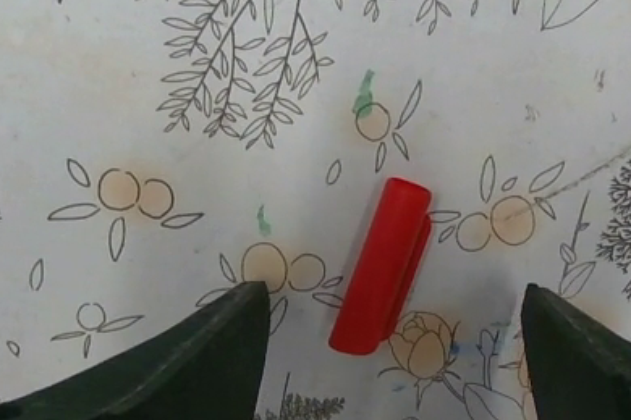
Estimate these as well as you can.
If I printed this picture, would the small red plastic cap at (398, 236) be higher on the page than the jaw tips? Yes
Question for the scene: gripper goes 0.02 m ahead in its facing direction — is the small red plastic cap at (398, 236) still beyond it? No
